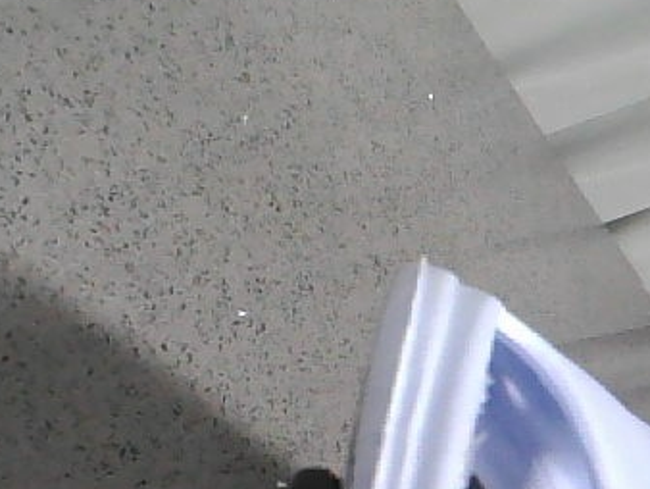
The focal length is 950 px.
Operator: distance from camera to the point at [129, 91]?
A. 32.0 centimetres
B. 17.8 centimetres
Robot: A. 32.0 centimetres
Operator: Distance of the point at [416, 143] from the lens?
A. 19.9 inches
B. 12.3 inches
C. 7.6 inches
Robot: A. 19.9 inches
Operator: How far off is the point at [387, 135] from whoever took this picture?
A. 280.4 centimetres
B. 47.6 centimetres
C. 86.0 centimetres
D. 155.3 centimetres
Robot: B. 47.6 centimetres
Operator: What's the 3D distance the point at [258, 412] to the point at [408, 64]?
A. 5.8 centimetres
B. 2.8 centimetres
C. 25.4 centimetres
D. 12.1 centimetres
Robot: C. 25.4 centimetres
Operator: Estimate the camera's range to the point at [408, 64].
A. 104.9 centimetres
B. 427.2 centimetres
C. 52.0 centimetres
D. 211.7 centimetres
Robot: C. 52.0 centimetres
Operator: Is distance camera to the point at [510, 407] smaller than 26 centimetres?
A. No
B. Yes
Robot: B. Yes
